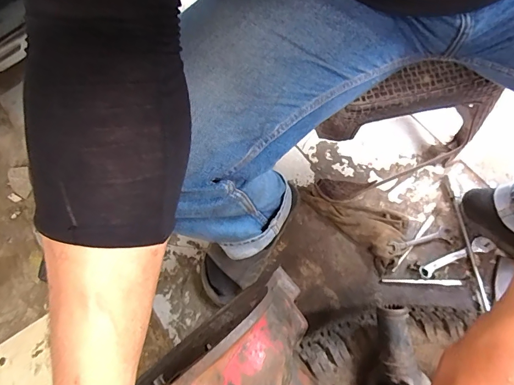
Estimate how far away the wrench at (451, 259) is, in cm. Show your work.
Opposite edges: (419, 272), (491, 241)
Actual span across the view ≈ 15.3 cm
Span in the image = sqrt((491 - 419)^2 + (272 - 241)^2) = 78 px
Focal length ≈ 360 px
Depth = focal length * actual span / span in the image = 360 * 15.3 / 78 = 70.6 cm
